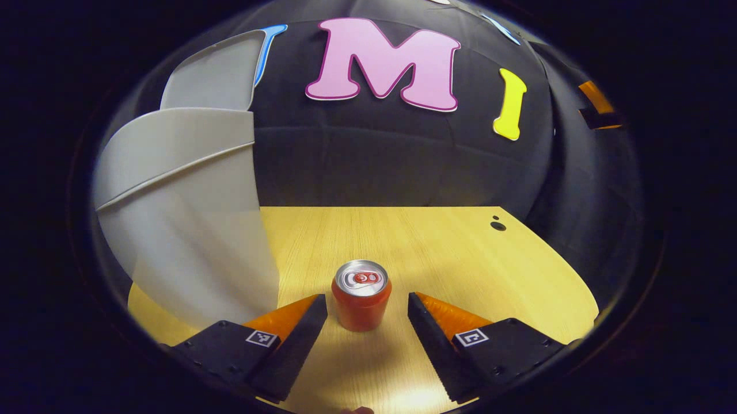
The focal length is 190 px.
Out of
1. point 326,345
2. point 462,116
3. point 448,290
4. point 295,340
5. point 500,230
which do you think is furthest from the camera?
point 500,230

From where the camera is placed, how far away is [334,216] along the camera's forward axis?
0.49m

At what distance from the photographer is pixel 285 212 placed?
1.589ft

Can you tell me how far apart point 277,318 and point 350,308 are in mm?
79

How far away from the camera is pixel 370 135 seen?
400 mm

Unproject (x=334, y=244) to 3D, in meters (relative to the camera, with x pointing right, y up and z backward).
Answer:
(-0.074, -0.078, -0.383)

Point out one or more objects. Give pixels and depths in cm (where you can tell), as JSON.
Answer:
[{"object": "garbage bin", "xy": [184, 213]}, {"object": "pop can", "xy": [361, 294], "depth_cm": 14.9}]

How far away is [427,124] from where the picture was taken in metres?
0.39

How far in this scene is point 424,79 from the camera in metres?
0.30

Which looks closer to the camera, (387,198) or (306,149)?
(306,149)

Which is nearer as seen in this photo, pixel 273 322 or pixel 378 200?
pixel 273 322

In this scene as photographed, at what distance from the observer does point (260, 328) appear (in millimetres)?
76

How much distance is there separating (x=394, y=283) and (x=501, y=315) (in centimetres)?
21.5

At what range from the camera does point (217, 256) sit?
112 millimetres

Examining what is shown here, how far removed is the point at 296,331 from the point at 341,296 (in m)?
0.07

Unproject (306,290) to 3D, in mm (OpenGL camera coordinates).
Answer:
(-103, -145, -265)

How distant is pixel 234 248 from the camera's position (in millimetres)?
142

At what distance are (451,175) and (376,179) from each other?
0.23 meters
